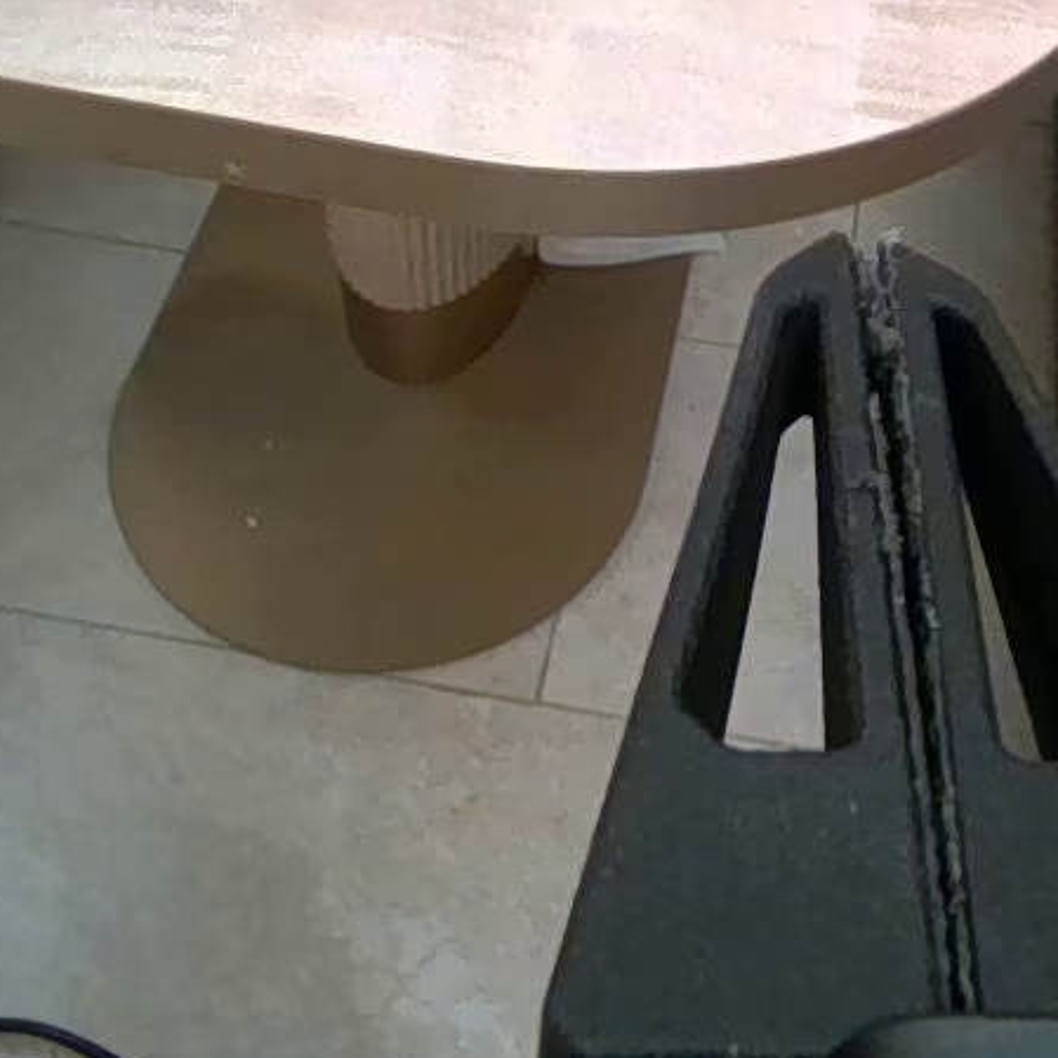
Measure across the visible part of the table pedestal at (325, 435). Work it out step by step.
Actual size: about 38.6 cm
Opposite edges: (118, 403), (642, 486)
Apparent size = sqrt((642 - 118)^2 + (486 - 403)^2) = 531 px
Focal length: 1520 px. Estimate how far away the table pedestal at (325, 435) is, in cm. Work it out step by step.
Distance = focal length * actual size / apparent size = 1520 * 38.6 / 531 = 110.5 cm
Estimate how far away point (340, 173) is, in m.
0.314
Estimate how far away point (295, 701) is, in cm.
99.3
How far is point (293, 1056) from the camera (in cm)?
85.9
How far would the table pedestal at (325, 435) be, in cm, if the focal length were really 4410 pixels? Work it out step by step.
Distance = focal length * actual size / apparent size = 4410 * 38.6 / 531 = 320.6 cm
